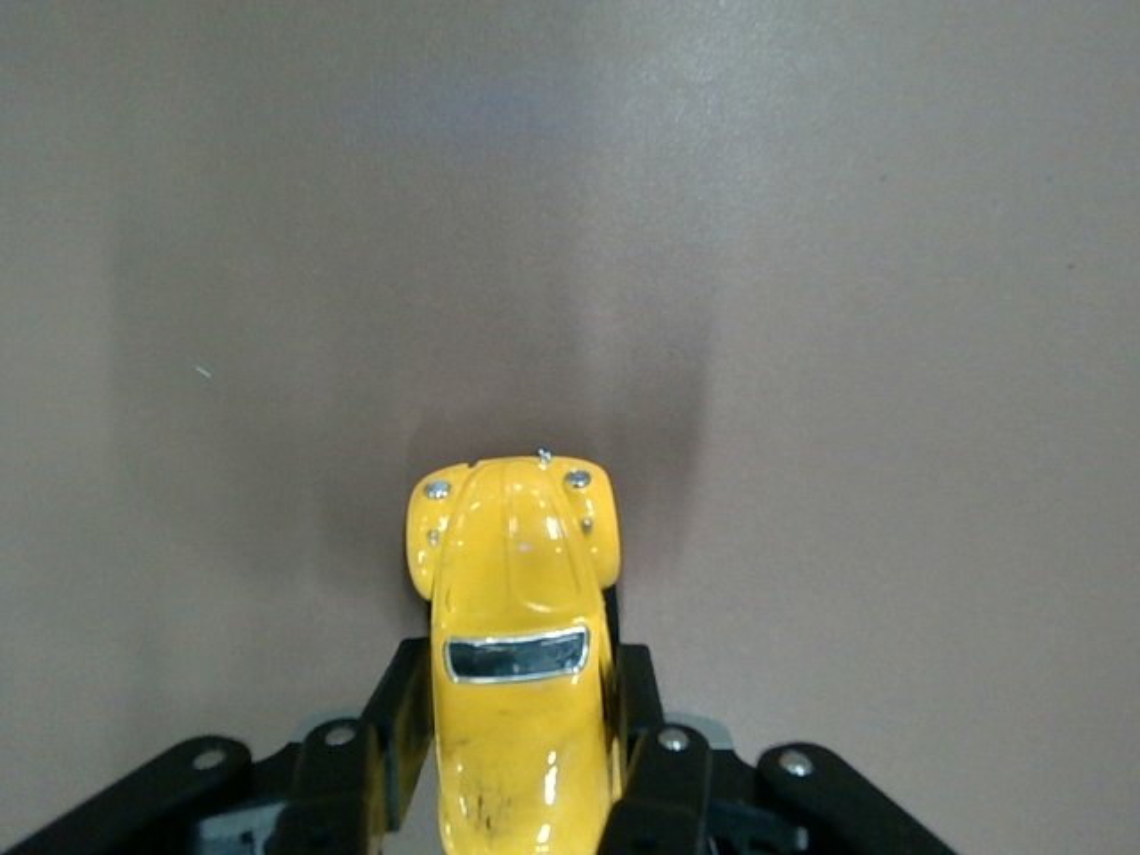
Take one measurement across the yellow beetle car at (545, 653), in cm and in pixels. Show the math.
Actual span ≈ 3.6 cm
Edges: (431, 655), (611, 652)
Span in pixels = sqrt((611 - 431)^2 + (655 - 652)^2) = 180 px
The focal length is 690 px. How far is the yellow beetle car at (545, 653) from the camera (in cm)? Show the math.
Depth = focal length * actual span / span in pixels = 690 * 3.6 / 180 = 13.8 cm
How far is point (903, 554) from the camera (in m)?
0.172
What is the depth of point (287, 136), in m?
0.155
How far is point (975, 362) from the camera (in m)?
0.167
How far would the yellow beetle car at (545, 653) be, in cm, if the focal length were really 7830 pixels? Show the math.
Depth = focal length * actual span / span in pixels = 7830 * 3.6 / 180 = 156.6 cm
